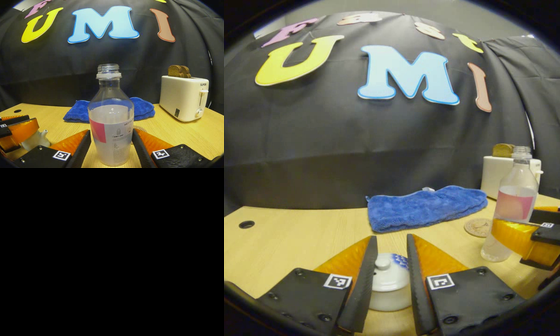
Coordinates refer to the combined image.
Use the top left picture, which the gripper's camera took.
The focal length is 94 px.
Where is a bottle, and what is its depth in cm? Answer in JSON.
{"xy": [111, 122], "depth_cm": 9.5}
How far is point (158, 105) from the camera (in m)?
0.427
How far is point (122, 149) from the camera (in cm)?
10.6
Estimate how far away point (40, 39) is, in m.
0.361
